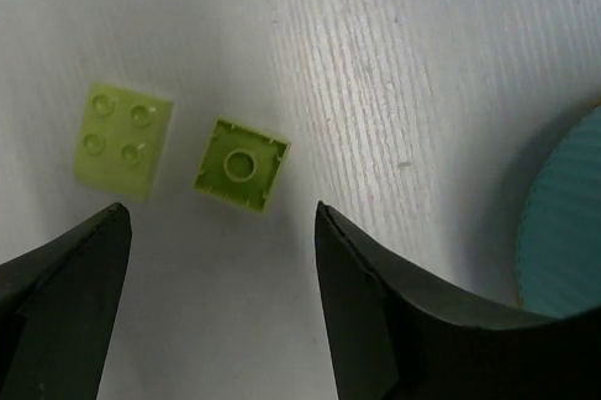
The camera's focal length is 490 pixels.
Prompt: Which way should the round teal bowl at pixel (578, 231) be pushed to move it toward the nearest side edge of the photo, left or right?
a) right
b) left
Response: a) right

Prompt: If you faced the camera, which of your ears, left or right, would be farther from the round teal bowl at pixel (578, 231)?
a) left
b) right
Response: b) right

